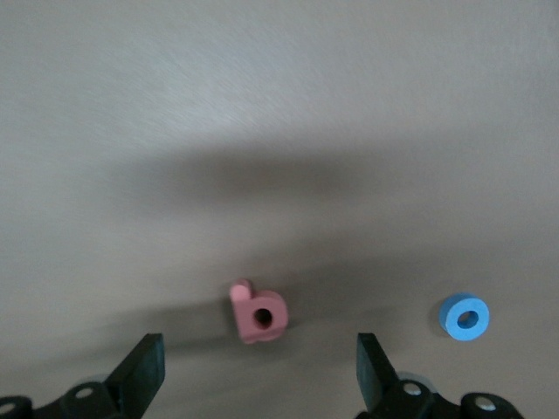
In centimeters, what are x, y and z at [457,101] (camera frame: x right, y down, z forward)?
(8.3, -5.3, 16.0)

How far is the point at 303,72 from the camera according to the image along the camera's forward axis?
0.152 metres

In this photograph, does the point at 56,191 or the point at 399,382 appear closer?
the point at 399,382

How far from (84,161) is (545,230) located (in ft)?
0.766

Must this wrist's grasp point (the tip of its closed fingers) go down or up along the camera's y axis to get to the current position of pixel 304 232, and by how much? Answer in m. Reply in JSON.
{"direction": "up", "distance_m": 0.053}

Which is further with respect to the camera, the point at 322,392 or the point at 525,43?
the point at 322,392

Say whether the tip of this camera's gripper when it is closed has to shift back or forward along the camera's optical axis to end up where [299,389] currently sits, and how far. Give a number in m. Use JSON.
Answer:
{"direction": "forward", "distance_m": 0.023}

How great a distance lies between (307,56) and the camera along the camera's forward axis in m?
0.150

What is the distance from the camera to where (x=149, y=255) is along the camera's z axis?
0.541ft

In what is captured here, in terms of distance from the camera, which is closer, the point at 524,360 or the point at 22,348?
the point at 22,348

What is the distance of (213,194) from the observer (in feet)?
0.528

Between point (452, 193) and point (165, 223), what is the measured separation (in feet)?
0.469

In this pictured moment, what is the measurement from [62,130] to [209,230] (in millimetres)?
78

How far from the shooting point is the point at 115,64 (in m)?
0.145

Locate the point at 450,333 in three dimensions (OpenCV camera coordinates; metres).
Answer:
(0.090, 0.065, 0.181)

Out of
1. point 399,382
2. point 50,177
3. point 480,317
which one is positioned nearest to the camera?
point 399,382

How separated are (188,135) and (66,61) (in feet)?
0.192

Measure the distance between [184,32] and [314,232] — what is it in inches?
4.23

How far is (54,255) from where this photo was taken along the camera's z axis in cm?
16.1

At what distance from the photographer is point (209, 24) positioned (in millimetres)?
145

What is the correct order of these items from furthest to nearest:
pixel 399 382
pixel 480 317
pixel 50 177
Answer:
pixel 480 317
pixel 50 177
pixel 399 382

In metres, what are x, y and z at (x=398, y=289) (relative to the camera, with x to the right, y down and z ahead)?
(0.062, 0.040, 0.179)

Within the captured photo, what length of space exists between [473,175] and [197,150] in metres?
0.136

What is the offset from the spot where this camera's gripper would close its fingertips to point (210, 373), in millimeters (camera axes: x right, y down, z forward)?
(-29, 24, 17)

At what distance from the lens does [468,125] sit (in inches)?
6.41

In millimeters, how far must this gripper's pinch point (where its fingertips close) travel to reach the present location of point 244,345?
20

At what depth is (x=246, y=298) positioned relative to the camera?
167 millimetres
